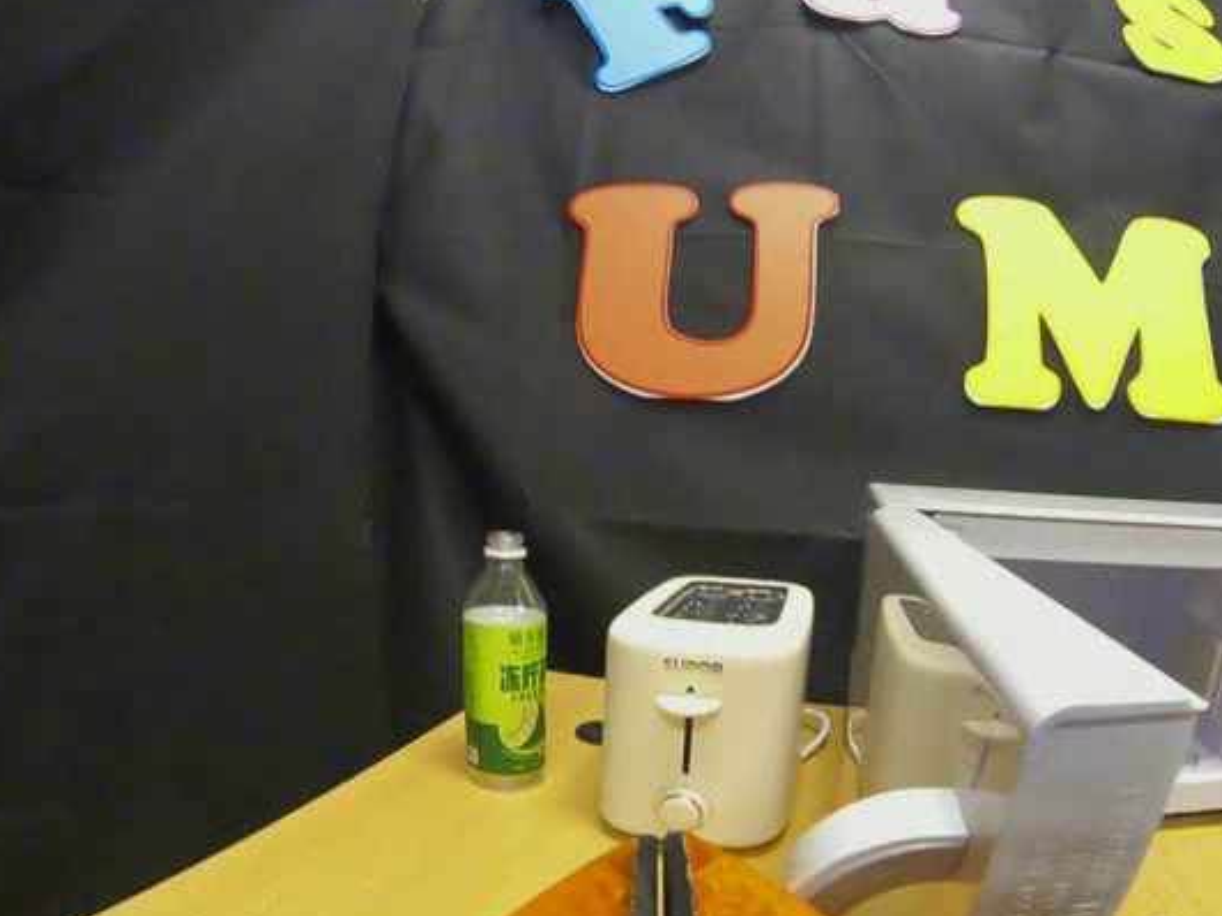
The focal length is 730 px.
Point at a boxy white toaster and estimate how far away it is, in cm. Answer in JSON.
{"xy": [712, 636], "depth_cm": 42.1}
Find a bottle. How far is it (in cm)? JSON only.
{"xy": [507, 629], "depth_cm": 47.3}
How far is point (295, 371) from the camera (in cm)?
71.4
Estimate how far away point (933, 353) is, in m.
0.756
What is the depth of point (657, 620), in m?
0.449
